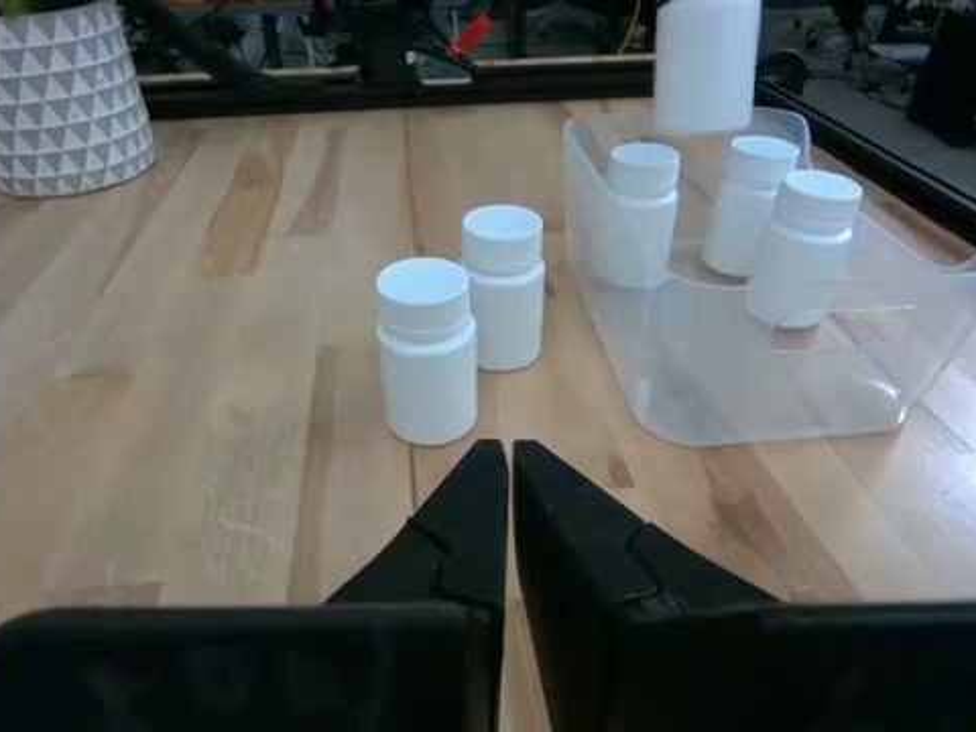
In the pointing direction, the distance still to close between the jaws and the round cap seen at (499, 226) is twenty centimetres.
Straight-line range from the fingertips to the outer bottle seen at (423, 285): fifteen centimetres.
